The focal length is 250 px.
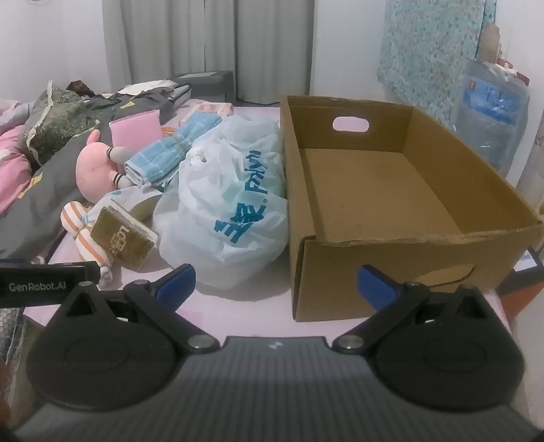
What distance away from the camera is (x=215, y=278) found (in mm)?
232

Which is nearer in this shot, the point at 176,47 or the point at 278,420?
the point at 278,420

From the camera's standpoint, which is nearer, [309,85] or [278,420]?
[278,420]

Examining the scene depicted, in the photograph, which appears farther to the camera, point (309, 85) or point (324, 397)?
point (309, 85)

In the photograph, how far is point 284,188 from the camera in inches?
10.82

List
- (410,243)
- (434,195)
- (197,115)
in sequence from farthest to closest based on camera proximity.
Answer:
(434,195) > (197,115) > (410,243)

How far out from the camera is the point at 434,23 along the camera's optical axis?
0.949 metres

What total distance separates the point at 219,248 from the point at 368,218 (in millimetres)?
239

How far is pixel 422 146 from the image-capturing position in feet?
1.437

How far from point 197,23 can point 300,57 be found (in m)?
1.062

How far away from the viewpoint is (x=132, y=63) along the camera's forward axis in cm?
212.7

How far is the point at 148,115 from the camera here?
14.11 inches

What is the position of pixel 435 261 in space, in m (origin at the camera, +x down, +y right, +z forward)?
(0.046, 0.135, 0.181)

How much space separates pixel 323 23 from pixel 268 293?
2203 mm

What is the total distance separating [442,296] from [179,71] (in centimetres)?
277.5

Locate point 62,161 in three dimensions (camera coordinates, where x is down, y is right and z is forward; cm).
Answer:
(-8.8, -41.0, 35.5)

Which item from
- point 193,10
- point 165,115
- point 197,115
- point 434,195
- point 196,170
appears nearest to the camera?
point 196,170

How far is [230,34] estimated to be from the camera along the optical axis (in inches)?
77.62

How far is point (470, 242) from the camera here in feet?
0.557

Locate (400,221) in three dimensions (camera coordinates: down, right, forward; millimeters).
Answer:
(21, 189, 355)

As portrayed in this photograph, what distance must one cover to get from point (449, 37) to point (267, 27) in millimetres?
1653

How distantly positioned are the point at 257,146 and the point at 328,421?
0.927ft

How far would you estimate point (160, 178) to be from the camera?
11.64 inches
